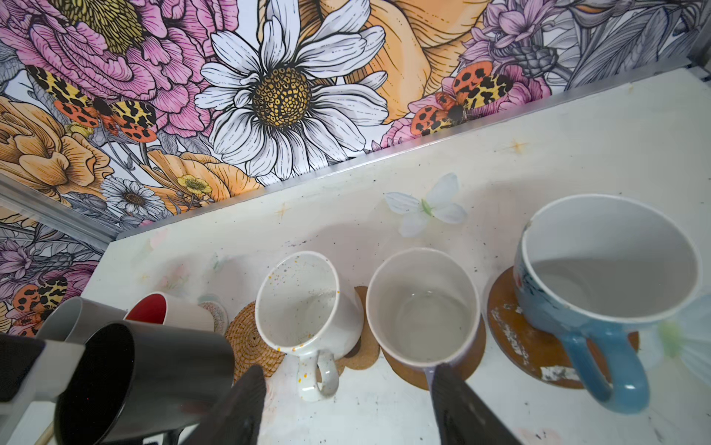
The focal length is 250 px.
> For the next grasp on the light blue cup at (608, 266), shift left or shift right? Answer in a sentence.
To reach the light blue cup at (608, 266), the hand has to go right.
> L/R offset to the white cup at (294, 302) from the tips? Answer in a sentence.
Centering the tool tip on the white cup at (294, 302) calls for a sideways translation of 6.1 centimeters to the left.
> Along the gripper's pointing direction, would the black mug lie beyond a 10 centimeters advance?
Nope
> lateral offset of the black mug from the gripper fingers? Answer in a sentence.
Seen from the wrist camera, the black mug is offset from the fingertips by 13.5 centimeters to the left.
> Measured only along the gripper's pointing direction, how far away from the fingertips is the light blue cup at (608, 266)? Answer in a sentence.
In the pointing direction, the distance still to close between the jaws and the light blue cup at (608, 266) is 9.8 centimeters.
